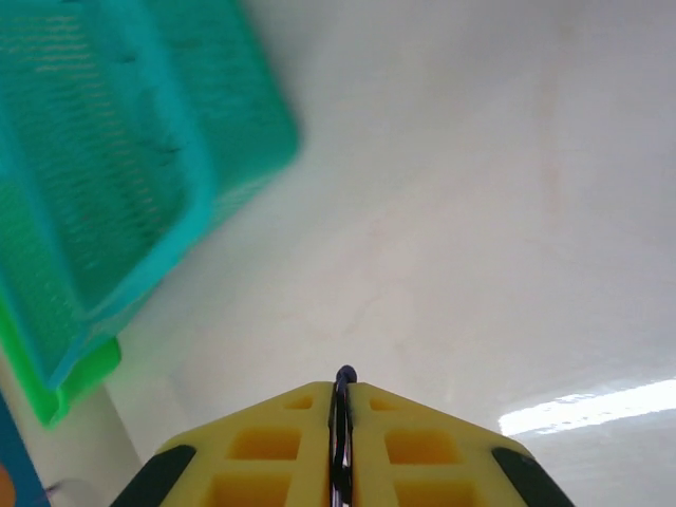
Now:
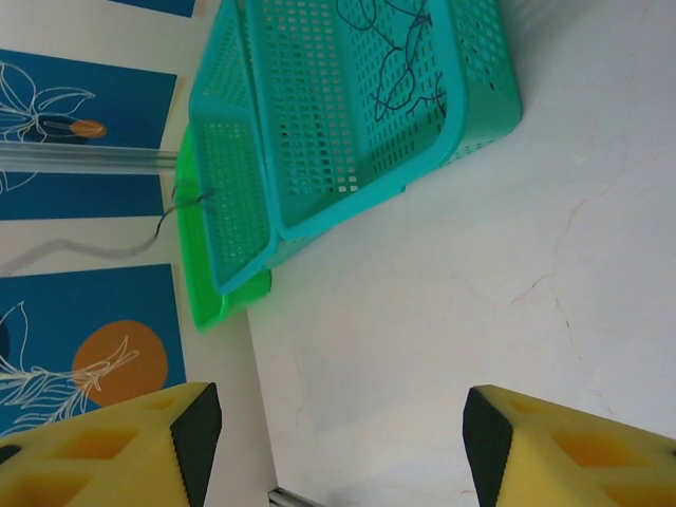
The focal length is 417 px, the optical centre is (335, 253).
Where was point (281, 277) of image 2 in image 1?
[129, 341]
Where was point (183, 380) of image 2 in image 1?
[39, 493]
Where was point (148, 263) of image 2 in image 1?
out of view
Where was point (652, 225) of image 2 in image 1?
[442, 240]
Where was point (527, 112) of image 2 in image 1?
[309, 135]
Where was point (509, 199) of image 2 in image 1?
[316, 229]
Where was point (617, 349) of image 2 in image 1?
[445, 364]
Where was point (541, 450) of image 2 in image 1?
on the gripper
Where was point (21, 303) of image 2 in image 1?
out of view
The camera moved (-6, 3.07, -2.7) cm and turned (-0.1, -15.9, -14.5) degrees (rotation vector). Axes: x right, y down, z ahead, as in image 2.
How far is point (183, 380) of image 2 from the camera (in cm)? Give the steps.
In image 1: (39, 493)
Lens distortion: small
Corrected for the turn = (39, 493) rotated by (0.1, 15.9, 14.5) degrees = (146, 400)
Parallax in x = 146 - 183 = -37 px
Pixels from centre = 146 - 335 = -189 px
Depth = (focal length * move right - pixels from centre * move ahead) / parallax = (417 * (-6) - (-189) * (-2.7)) / (-37) = (-2502 - 510.3) / (-37) = -3012.3 / (-37) = 81.4 cm
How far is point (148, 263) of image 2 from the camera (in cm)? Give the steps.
In image 1: out of view, so can't triangulate
Depth by eye: about 85.0 cm
